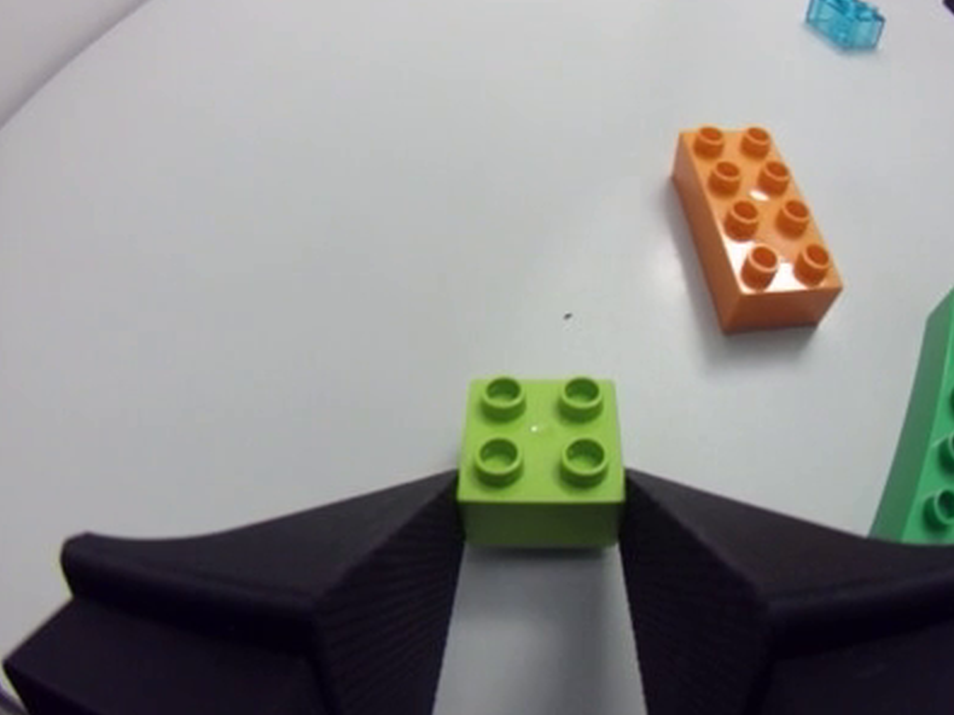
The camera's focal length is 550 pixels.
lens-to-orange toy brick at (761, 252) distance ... 132mm
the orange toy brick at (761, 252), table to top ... 23mm
